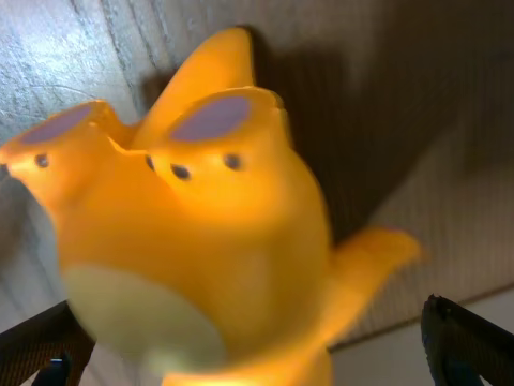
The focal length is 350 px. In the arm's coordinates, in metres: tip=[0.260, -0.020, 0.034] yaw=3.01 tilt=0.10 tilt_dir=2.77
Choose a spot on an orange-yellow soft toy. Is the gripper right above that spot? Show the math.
Orange-yellow soft toy: at (214, 287)
Spot straight below the gripper: (251, 317)
Gap right in the image ~ -0.009 m
Gap up in the image ~ 0.028 m
Image right, in the arm's axes = (cos(yaw), sin(yaw)) = (cos(3.01), sin(3.01)) = (-0.991, 0.131)
Image up, in the arm's axes = (-sin(yaw), cos(yaw)) = (-0.131, -0.991)
Move = gap right * image right + gap up * image up = -0.009 * (-0.991, 0.131) + 0.028 * (-0.131, -0.991) = (0.005, -0.029) m
Goal = tip + move = (0.260, -0.020) + (0.005, -0.029) = (0.265, -0.049) m
Distance to move = sqrt(0.005**2 + (-0.029)**2) = 0.029 m
Lined up (within 0.02 m)? 0.029 >= 0.02, so no
